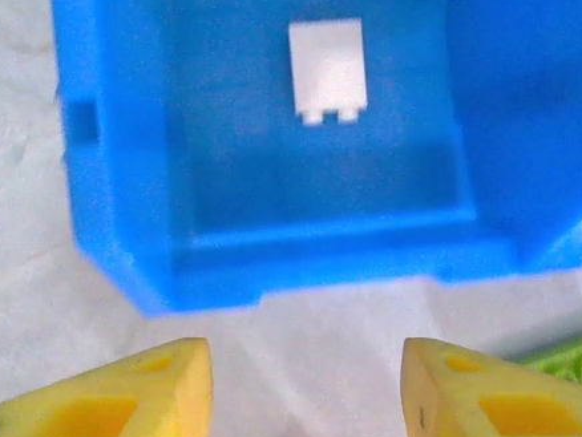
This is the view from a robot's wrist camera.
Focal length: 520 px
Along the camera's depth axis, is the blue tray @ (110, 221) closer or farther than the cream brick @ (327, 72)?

Closer

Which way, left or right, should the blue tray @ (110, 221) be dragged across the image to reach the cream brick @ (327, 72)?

Right

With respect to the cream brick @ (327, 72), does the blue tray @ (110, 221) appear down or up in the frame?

Down

